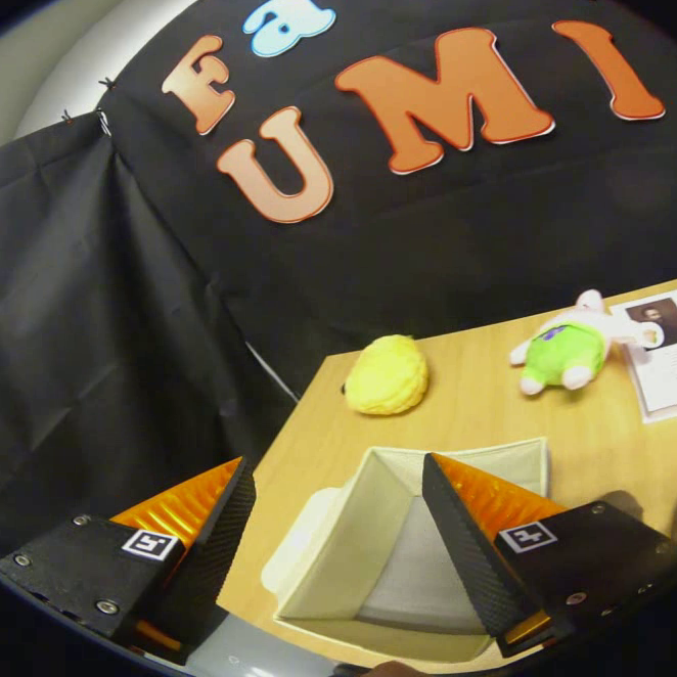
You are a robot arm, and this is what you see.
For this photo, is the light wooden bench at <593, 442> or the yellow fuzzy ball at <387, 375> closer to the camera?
That would be the light wooden bench.
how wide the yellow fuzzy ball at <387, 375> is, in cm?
Roughly 14.5 cm.
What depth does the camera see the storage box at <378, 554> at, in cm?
It's 29.9 cm away.
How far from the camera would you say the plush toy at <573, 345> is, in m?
Its depth is about 0.361 m.
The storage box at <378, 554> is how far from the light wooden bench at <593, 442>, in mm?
About 316 mm apart.
